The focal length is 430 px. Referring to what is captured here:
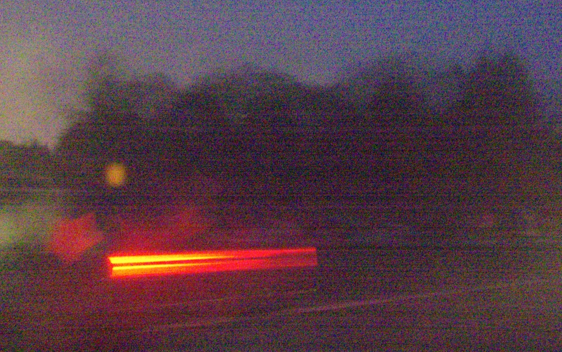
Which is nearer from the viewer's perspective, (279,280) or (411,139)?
(279,280)

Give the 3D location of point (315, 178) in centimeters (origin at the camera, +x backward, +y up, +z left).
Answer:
(-2293, -14, -186)

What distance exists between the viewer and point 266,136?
1045 inches

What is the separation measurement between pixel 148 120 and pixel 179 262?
2796 cm

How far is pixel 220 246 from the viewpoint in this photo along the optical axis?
11.9 ft

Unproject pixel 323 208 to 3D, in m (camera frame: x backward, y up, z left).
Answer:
(-21.95, -1.59, -2.15)

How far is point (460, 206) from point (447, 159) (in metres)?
3.64

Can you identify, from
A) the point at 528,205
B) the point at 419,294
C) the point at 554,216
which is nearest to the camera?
the point at 419,294

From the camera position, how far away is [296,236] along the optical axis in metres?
3.99

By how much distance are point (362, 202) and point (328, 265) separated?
18.0 metres

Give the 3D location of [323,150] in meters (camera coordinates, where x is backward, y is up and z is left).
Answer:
(-24.47, 1.35, -2.38)

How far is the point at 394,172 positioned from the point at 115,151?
1852cm

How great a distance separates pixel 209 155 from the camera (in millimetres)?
26343

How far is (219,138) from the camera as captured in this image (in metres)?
27.8

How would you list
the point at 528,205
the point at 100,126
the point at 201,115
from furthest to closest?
1. the point at 100,126
2. the point at 201,115
3. the point at 528,205

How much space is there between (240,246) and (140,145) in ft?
89.0

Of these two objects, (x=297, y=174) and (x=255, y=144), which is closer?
(x=297, y=174)

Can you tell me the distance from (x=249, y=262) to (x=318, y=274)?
0.64m

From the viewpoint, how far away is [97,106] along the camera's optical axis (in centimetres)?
3888

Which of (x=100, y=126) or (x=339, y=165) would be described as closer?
(x=339, y=165)

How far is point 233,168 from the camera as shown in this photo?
2405 centimetres

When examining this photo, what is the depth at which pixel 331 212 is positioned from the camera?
21873 millimetres

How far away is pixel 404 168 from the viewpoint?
23840mm
